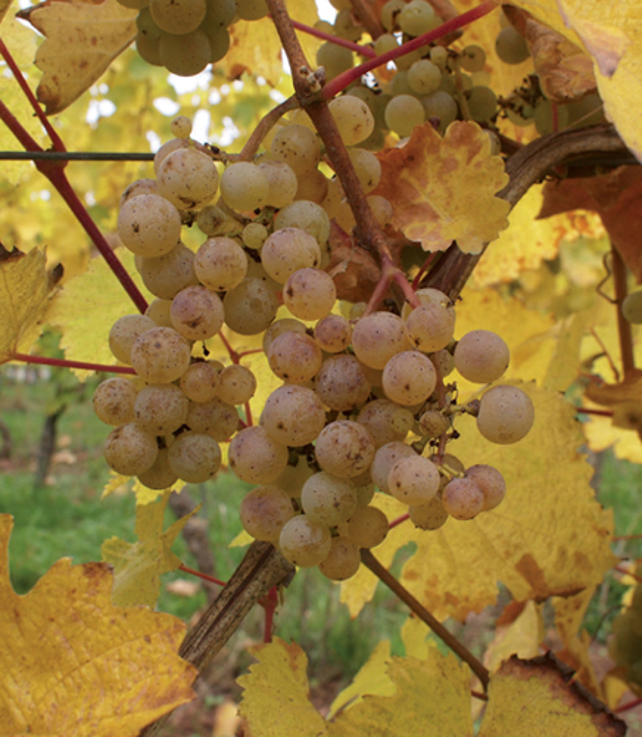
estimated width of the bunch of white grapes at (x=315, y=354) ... 105 mm.
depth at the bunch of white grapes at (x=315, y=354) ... 240 mm.
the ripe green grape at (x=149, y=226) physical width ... 15 mm.
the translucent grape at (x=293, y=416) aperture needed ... 14 mm.
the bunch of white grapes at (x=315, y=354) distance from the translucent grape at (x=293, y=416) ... 16 mm.
